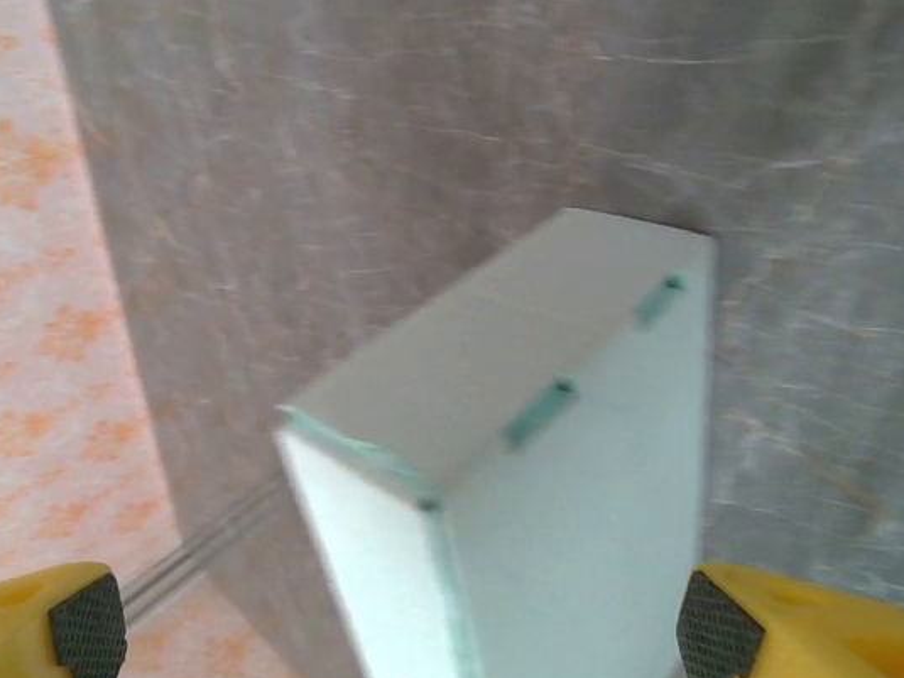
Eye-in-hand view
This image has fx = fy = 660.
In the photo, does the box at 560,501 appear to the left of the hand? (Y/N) N
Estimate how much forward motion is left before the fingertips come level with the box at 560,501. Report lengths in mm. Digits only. 34
